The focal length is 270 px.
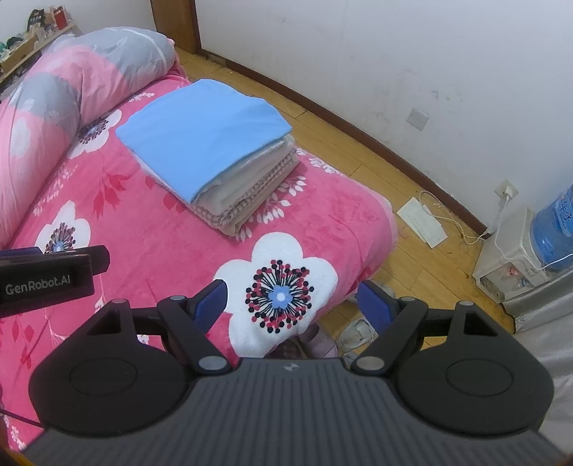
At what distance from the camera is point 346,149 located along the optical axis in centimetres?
135.4

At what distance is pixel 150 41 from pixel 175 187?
2.397 ft

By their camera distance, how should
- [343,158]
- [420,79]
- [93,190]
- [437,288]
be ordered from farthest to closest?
[343,158], [437,288], [420,79], [93,190]

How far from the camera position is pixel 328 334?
0.894m

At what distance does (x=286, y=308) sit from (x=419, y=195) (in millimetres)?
1046

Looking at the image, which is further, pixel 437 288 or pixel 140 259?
pixel 437 288

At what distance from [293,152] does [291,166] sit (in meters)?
0.043

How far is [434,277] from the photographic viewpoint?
1048mm

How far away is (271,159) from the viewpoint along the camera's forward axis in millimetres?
493

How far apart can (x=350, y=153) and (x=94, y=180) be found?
1.173 meters

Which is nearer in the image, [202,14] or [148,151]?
[148,151]

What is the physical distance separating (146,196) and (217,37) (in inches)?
63.54

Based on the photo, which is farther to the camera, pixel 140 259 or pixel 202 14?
pixel 202 14

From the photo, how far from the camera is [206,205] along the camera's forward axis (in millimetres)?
413

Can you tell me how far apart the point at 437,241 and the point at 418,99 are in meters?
0.650

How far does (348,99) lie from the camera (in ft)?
3.931

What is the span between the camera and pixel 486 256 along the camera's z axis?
39.17 inches

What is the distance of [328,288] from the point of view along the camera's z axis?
1.698ft

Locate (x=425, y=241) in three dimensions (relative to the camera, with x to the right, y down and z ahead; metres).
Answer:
(0.624, 0.069, 1.126)

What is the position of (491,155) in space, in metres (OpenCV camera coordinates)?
(0.805, -0.286, 0.823)

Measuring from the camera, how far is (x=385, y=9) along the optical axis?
0.699 meters

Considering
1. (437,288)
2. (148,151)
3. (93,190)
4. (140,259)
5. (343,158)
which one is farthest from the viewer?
(343,158)

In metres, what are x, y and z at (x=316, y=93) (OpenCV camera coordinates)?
(0.135, -0.719, 1.320)
